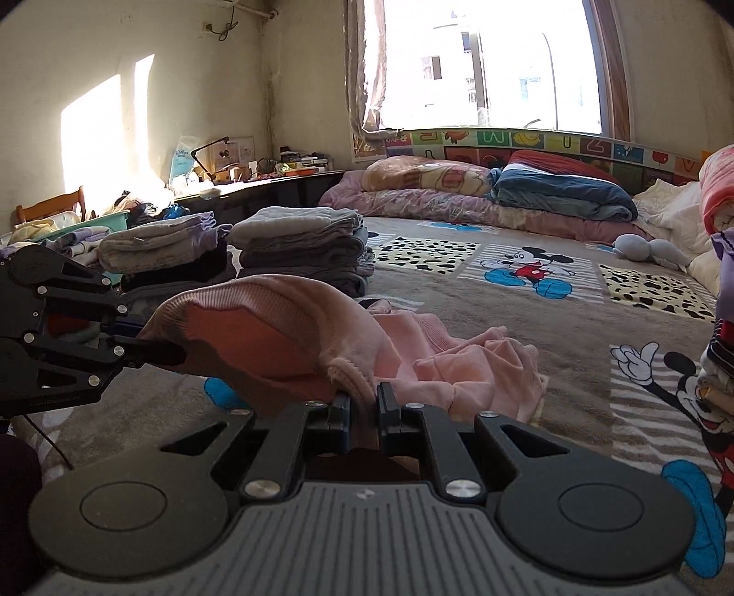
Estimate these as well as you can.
camera proximity the surface at [259, 254] vs the surface at [519, 317]: the surface at [519, 317]
measured depth of the surface at [155, 414]: 0.320 m
camera depth of the surface at [414, 423]: 0.092 m
3D distance between the surface at [414, 423] and the surface at [155, 414]: 0.346 m
